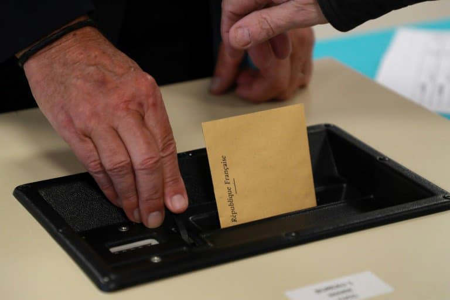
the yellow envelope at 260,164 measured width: 4 inches
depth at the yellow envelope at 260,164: 35 inches
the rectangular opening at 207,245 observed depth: 33 inches
